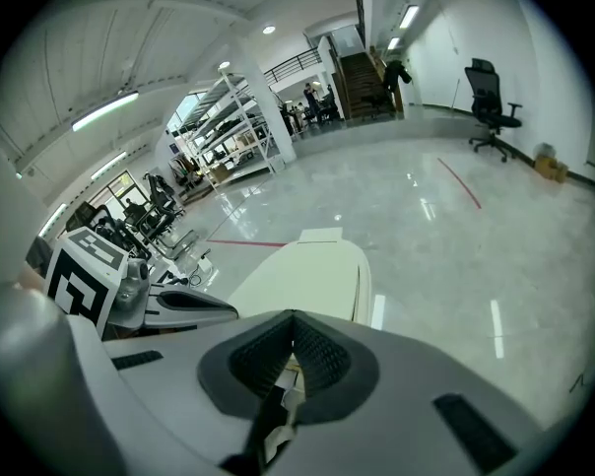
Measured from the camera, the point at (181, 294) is 14 centimeters away.
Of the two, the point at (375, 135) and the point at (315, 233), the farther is the point at (375, 135).
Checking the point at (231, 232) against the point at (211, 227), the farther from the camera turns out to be the point at (211, 227).
